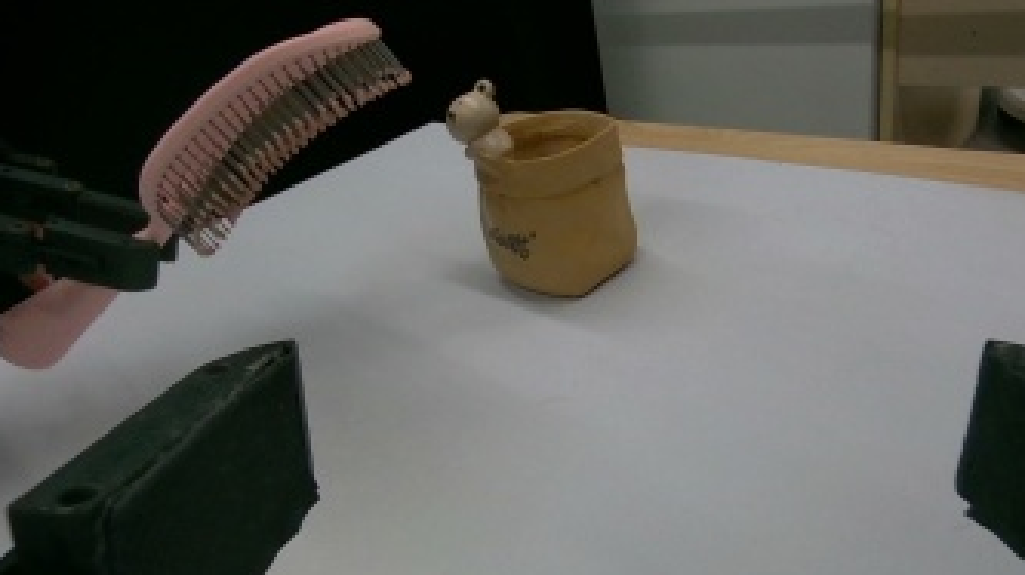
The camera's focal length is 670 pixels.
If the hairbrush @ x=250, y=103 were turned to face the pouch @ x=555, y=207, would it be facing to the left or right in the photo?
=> Right.
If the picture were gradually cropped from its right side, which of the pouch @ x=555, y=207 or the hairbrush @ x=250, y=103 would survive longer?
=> The hairbrush.
